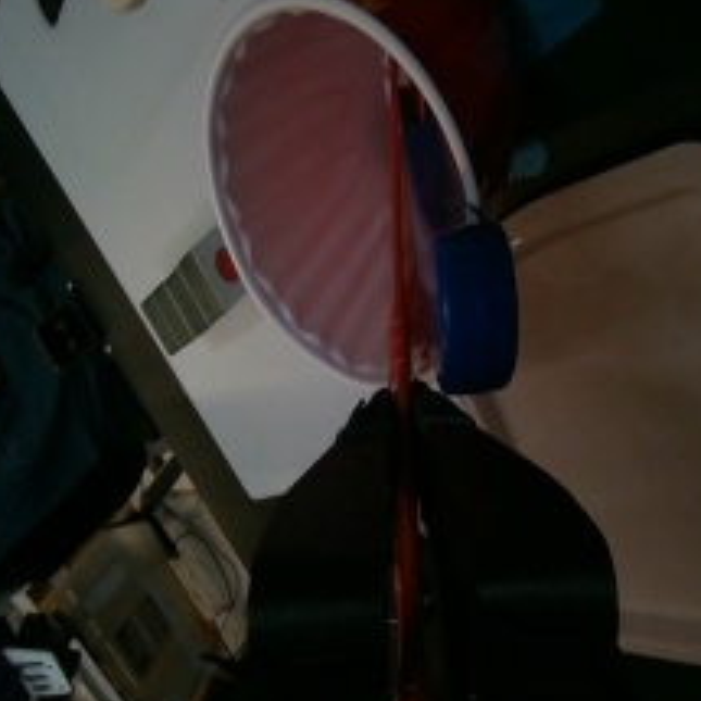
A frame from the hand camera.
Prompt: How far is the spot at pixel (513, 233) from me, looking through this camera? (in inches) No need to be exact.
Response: 9 inches.

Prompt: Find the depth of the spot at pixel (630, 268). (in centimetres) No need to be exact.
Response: 22 centimetres.

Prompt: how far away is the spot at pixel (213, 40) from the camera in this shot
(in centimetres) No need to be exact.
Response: 29 centimetres.

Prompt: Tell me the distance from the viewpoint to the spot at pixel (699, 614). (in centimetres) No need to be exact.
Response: 28 centimetres.

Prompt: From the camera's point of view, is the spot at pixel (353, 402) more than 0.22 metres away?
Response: Yes.

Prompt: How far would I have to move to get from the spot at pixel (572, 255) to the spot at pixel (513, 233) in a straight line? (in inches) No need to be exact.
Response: 1 inch.

